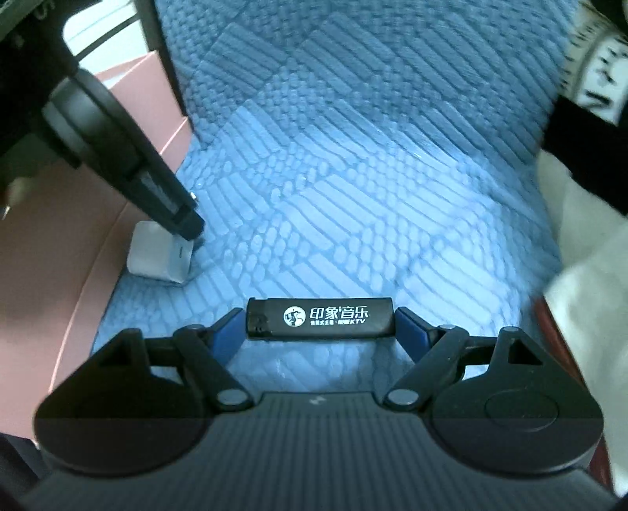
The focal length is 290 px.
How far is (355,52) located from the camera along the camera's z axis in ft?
0.62

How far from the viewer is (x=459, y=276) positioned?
167mm

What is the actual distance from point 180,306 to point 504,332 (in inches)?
7.22

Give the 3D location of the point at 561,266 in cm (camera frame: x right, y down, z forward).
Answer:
(18.2, 1.0, 15.8)

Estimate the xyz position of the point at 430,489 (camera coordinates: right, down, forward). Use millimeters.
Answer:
(18, 38, 32)

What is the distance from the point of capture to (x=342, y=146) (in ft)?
0.75

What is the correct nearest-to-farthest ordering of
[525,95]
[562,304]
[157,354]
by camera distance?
[157,354] < [562,304] < [525,95]

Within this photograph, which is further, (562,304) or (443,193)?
(443,193)

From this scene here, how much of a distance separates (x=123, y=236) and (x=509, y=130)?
0.34 metres

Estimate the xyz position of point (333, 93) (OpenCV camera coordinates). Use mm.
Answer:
(15, -134, 219)

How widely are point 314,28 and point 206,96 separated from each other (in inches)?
4.74

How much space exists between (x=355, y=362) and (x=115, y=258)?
0.651 feet

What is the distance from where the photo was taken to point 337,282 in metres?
0.17

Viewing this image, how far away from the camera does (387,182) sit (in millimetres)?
211

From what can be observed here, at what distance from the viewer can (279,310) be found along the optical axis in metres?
0.14

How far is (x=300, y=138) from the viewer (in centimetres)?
23.6

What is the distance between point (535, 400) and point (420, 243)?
0.14 metres

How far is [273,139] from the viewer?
0.24 meters

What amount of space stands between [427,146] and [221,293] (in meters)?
0.20

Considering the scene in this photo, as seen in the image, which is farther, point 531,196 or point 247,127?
point 247,127

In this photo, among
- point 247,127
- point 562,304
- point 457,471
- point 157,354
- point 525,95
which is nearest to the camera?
point 457,471

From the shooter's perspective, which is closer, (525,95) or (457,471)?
(457,471)

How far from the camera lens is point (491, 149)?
8.44 inches
